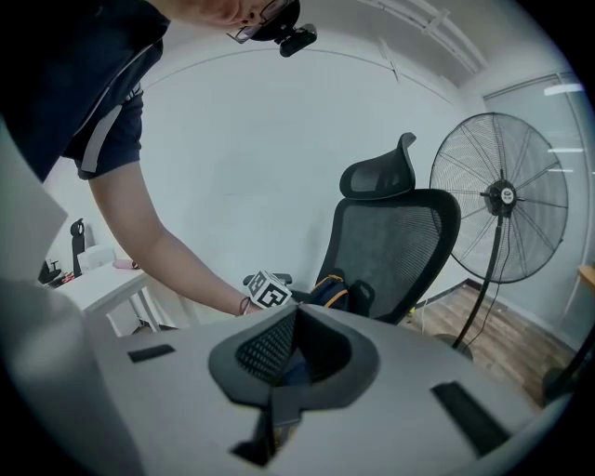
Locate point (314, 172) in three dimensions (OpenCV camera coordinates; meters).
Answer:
(0.095, -0.342, 0.712)

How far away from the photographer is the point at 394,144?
71.6 cm

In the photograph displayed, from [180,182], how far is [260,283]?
79.3 centimetres

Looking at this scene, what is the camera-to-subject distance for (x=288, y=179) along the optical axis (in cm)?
70.7

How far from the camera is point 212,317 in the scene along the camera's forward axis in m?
0.712

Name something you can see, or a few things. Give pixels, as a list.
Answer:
- backpack (329,290)
- fan (503,196)

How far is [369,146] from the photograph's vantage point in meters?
0.709

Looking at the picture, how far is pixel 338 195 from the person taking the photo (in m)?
0.743

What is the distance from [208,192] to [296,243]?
0.559m

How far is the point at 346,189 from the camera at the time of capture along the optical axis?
0.494m

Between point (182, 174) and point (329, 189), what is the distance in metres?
0.852

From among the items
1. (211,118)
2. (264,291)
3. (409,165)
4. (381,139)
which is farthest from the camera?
(381,139)

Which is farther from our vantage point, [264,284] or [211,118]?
[211,118]

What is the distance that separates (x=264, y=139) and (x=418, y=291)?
2.863ft

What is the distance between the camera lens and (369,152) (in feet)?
2.346

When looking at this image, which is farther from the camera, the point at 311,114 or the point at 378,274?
the point at 311,114

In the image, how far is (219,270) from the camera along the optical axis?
0.746 metres

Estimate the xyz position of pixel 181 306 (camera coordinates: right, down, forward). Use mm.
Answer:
(-728, 446, 682)
